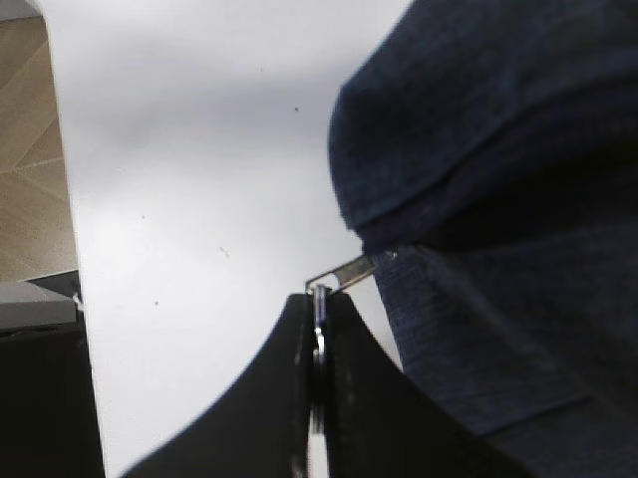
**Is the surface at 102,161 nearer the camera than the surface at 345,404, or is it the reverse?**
surface at 345,404

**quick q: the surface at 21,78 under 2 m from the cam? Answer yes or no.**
yes

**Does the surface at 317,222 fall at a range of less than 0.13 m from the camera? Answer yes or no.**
no

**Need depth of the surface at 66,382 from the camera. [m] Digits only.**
0.712

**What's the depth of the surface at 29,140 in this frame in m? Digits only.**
1.113

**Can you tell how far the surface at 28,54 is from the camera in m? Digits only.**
1.172

